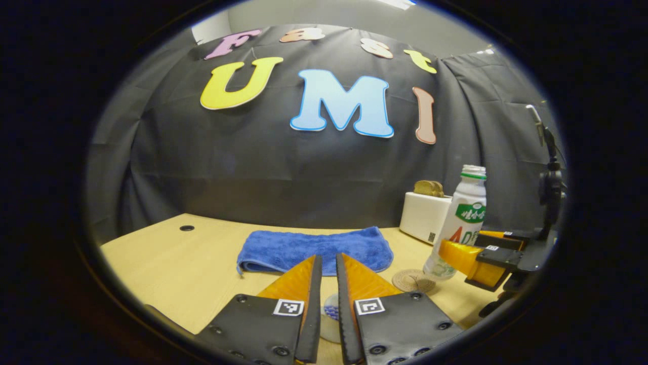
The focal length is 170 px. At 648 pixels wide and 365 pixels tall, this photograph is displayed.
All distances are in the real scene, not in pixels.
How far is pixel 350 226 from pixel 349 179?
21.7 centimetres

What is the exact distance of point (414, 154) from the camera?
643mm

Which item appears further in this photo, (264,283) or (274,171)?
(274,171)

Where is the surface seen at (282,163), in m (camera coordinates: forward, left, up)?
(0.569, 0.163, 0.091)

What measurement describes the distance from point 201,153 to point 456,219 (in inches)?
30.67

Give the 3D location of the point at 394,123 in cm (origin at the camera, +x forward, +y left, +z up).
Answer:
(61.0, -28.4, 30.4)

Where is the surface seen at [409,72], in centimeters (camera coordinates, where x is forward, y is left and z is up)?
(59.4, -44.7, 70.8)

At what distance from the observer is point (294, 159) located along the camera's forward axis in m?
0.573

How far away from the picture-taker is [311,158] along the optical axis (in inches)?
22.86

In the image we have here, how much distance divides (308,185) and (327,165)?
110 millimetres

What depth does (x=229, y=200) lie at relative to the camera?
559 millimetres

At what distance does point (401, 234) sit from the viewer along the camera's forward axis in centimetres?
56.2

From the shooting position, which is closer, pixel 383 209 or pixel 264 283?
pixel 264 283

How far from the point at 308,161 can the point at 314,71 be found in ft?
1.527

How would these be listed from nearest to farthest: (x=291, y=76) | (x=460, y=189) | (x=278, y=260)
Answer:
(x=460, y=189) < (x=278, y=260) < (x=291, y=76)

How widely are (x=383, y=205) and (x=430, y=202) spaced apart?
0.717ft

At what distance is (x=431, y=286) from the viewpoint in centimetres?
21.0

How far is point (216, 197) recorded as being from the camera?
54.8 cm

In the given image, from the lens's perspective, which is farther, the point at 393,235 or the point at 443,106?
the point at 443,106

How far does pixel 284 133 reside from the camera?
21.89 inches

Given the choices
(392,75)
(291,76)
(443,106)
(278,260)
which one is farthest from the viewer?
(443,106)

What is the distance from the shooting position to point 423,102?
2.054 ft

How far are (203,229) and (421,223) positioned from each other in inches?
30.07
